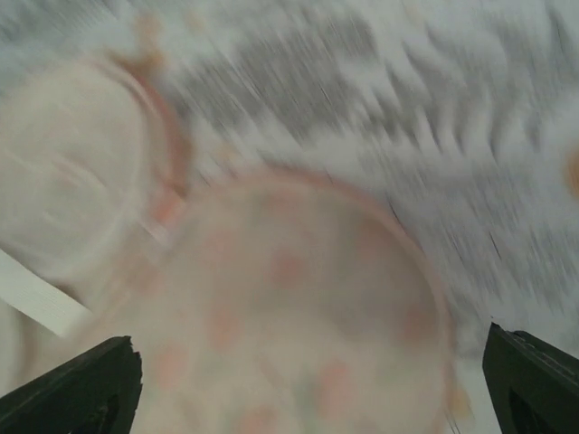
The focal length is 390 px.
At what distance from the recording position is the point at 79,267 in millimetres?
260

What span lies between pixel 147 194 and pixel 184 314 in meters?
0.08

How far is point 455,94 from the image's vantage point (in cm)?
23.4

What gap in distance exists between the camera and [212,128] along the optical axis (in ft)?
0.92

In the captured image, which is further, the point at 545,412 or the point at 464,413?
the point at 464,413

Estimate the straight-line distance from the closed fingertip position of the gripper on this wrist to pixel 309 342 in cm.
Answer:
12.1

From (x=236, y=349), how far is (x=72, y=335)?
112 millimetres

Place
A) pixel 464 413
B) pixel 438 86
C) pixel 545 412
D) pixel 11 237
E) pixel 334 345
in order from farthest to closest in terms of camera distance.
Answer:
1. pixel 11 237
2. pixel 438 86
3. pixel 334 345
4. pixel 464 413
5. pixel 545 412

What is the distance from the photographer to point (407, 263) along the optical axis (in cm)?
20.9

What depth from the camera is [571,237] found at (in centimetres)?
18.9

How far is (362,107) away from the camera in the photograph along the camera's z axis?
25.0cm

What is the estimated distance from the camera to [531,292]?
0.19m

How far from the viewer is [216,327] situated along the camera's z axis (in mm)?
230

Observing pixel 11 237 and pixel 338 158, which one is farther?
pixel 11 237

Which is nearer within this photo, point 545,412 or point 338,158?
point 545,412

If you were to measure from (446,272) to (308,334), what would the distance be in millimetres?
81

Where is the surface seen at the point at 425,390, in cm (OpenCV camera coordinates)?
(6.7, 8.6, 18.7)

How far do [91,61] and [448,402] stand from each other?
31.9 centimetres

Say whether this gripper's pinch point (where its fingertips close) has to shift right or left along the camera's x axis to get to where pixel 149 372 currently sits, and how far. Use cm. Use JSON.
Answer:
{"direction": "left", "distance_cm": 9.0}

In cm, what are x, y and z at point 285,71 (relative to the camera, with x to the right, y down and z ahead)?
(-0.3, -10.4, 27.9)

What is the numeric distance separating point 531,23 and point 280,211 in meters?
0.20

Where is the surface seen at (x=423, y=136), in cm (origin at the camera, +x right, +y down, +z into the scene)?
(8.2, -4.9, 23.1)

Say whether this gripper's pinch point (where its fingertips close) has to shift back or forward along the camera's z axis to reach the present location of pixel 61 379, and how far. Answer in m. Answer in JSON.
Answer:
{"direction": "back", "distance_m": 0.021}

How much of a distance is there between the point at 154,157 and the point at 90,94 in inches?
3.49

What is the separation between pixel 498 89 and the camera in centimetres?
22.7

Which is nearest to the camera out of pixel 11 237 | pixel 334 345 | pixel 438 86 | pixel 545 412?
pixel 545 412

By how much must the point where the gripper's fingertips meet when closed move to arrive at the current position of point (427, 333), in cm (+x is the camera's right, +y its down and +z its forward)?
(6.3, 2.5, 10.0)
